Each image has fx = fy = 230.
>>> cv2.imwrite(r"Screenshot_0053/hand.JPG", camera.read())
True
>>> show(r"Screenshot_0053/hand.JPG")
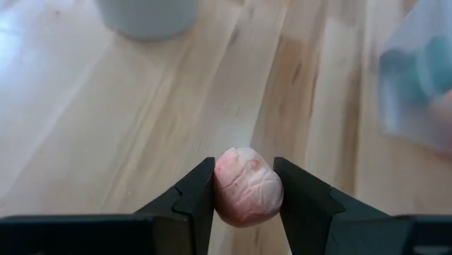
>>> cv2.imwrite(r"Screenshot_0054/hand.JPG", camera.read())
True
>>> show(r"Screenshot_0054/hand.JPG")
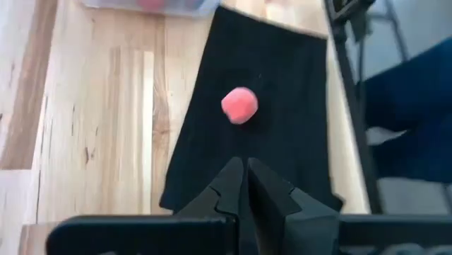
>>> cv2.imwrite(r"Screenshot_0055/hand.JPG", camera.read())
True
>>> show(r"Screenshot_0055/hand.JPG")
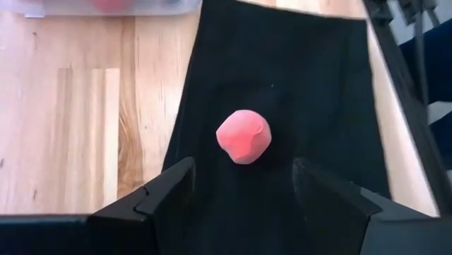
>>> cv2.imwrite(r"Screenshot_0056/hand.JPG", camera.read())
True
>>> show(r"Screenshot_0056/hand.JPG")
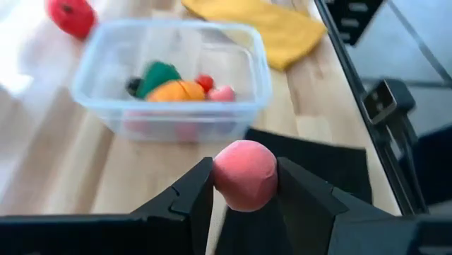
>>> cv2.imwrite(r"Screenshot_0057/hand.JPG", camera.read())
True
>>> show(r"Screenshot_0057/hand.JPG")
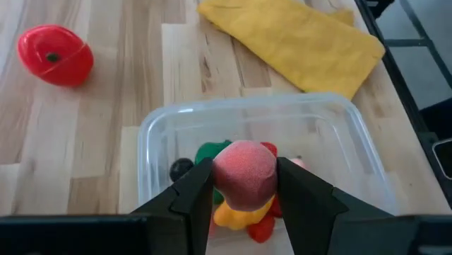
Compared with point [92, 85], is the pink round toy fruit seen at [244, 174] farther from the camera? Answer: no
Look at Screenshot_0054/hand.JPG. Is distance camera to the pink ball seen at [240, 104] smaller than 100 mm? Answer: no
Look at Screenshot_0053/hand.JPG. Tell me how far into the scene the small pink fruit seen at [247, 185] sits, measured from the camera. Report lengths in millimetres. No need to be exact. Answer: approx. 86 mm
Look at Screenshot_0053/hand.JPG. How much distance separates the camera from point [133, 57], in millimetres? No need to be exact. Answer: approx. 187 mm
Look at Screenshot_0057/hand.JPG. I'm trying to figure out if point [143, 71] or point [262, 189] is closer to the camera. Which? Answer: point [262, 189]
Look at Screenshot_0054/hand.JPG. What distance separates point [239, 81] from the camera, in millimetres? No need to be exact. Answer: approx. 241 mm
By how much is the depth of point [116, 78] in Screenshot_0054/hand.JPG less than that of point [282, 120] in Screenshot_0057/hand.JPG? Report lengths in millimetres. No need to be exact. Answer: 59 mm
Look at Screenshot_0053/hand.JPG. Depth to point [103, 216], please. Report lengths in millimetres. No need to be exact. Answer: approx. 34 mm
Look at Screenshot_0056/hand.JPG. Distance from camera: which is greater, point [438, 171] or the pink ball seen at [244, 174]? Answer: point [438, 171]
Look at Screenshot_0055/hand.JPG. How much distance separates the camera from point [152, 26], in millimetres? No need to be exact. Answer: approx. 179 mm
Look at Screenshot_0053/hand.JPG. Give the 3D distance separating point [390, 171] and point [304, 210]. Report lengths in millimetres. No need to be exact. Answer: approx. 155 mm
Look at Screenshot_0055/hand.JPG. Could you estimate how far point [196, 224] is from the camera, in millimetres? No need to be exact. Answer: approx. 138 mm
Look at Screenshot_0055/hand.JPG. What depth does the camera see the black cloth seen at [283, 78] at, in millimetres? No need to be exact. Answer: approx. 176 mm
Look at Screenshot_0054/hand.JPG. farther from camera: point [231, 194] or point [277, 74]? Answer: point [277, 74]
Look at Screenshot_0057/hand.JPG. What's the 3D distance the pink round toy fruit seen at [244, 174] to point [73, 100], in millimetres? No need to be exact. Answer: approx. 230 mm
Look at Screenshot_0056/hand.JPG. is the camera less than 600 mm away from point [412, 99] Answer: yes
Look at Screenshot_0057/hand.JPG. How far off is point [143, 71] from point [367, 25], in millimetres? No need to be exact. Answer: approx. 347 mm
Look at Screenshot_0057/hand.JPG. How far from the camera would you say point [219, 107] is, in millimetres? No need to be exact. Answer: approx. 169 mm
